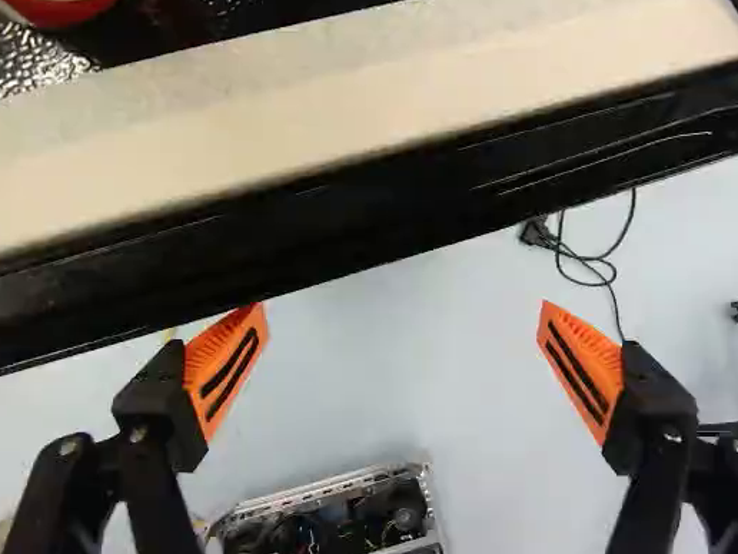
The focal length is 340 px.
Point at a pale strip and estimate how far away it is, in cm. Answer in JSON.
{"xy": [185, 128], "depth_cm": 11.8}
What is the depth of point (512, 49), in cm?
12.9
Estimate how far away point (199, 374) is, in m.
0.125
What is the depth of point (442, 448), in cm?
93.5
